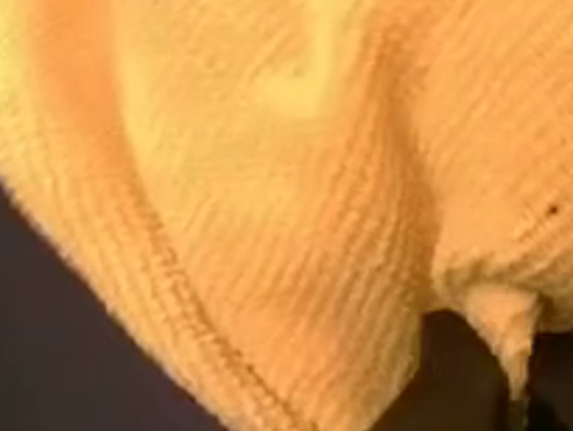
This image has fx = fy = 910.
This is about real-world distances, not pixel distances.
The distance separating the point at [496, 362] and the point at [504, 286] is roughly 1.0 cm.
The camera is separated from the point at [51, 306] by 11.2 cm.
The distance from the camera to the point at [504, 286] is 9.5 cm.
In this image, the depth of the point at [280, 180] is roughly 10.3 cm.
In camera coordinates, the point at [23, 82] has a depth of 12.0 cm.
